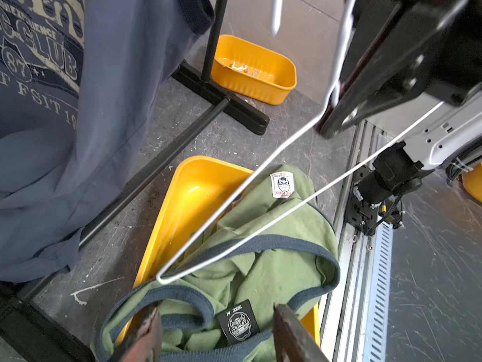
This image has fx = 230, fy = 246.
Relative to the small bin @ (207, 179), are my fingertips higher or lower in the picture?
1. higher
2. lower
2. lower
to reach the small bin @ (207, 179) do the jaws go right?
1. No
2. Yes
1. No
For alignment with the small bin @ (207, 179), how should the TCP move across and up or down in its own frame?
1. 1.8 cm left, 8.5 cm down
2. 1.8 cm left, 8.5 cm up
1. 1.8 cm left, 8.5 cm down
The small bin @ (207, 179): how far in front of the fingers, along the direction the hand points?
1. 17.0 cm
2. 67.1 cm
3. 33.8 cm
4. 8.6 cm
3. 33.8 cm
